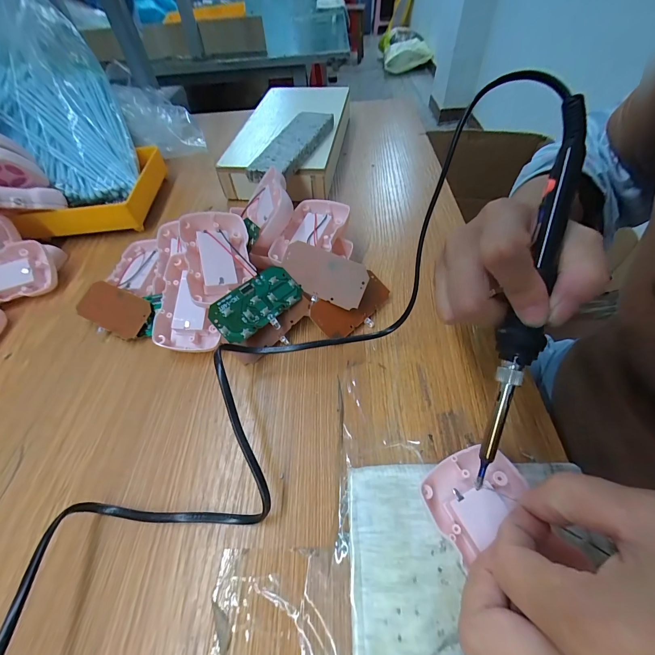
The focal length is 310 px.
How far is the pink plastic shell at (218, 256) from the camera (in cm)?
26.6
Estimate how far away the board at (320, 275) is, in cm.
25.9
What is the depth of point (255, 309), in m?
0.25
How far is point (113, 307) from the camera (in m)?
0.28
